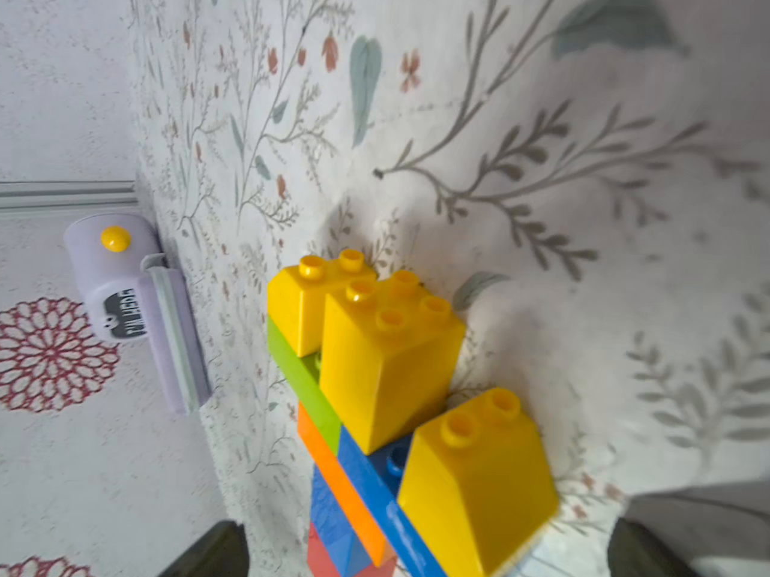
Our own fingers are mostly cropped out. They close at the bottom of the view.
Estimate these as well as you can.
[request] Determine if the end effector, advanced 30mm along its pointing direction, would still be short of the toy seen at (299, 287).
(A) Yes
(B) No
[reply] (A) Yes
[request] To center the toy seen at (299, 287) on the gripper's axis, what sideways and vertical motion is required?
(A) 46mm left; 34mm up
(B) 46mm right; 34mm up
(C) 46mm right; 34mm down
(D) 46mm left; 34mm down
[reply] (A) 46mm left; 34mm up
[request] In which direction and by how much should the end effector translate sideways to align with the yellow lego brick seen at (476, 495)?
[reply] 10mm right
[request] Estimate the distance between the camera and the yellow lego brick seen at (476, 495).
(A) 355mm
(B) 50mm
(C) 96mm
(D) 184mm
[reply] (C) 96mm
